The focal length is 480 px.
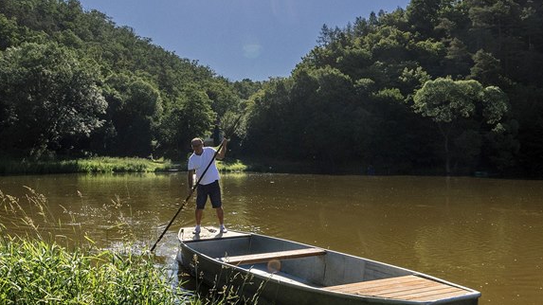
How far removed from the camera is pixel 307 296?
4778 millimetres

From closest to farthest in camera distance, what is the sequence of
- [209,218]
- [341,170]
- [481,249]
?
[481,249] < [209,218] < [341,170]

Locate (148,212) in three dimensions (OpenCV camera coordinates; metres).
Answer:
(-3.92, 1.92, 15.11)

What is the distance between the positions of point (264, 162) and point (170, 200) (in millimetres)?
30466

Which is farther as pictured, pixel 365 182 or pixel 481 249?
pixel 365 182

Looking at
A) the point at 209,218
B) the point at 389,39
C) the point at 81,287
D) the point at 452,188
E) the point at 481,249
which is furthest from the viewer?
the point at 389,39

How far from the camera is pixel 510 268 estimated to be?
27.8 ft

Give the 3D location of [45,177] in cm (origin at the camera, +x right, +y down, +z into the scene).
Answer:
(-1498, 169, 3150)

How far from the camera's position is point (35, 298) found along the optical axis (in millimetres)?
3075

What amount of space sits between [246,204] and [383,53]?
41.5m

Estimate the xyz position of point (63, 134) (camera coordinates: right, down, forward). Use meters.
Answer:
(-19.04, -1.63, 43.60)

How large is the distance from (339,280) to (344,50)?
52.9 metres

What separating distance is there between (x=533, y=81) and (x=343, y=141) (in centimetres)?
1872

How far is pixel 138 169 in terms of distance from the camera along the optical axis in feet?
128

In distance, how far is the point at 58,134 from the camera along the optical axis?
43.4 m

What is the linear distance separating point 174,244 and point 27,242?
656 cm

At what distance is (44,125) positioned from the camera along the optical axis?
42.5 m

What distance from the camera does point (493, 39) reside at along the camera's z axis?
5175cm

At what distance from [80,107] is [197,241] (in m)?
41.7

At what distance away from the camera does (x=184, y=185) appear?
2717 cm

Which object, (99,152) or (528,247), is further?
(99,152)

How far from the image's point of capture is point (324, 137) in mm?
47419
